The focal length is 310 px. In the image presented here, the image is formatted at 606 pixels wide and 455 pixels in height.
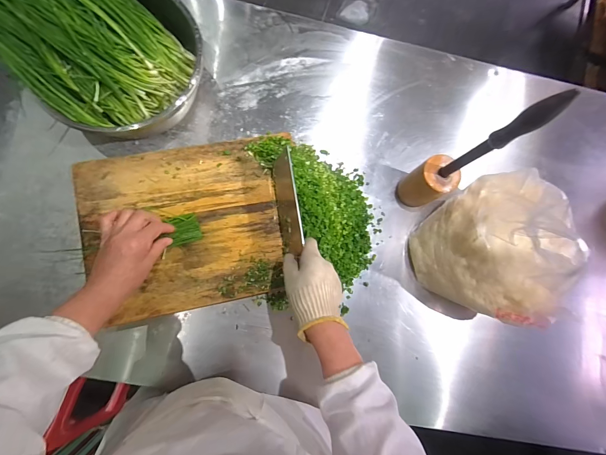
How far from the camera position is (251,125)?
0.636m

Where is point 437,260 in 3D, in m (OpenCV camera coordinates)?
(0.250, 0.062, 0.566)

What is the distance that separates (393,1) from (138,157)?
5.523 ft

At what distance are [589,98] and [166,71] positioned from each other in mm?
944

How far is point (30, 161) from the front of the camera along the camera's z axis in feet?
1.935

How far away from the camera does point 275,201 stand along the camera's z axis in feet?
1.917

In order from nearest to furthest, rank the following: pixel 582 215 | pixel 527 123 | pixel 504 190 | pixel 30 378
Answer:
pixel 30 378
pixel 527 123
pixel 504 190
pixel 582 215

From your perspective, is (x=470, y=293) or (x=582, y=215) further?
(x=582, y=215)

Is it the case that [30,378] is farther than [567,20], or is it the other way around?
[567,20]

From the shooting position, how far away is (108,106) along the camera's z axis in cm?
55.5

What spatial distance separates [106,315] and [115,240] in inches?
3.95

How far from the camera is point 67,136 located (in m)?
0.600

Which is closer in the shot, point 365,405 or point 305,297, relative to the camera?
point 365,405

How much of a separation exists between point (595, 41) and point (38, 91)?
7.278 feet

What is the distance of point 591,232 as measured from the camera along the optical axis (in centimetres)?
70.0

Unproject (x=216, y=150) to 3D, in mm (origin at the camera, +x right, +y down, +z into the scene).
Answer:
(-166, -148, 587)

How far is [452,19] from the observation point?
151.3cm

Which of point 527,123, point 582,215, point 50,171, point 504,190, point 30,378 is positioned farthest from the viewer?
point 582,215

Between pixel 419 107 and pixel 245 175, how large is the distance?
0.418 metres

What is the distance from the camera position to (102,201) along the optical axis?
554 mm

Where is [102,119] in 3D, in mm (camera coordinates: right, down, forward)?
(-366, -196, 559)

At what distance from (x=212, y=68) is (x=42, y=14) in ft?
0.878

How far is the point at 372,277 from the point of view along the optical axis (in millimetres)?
620
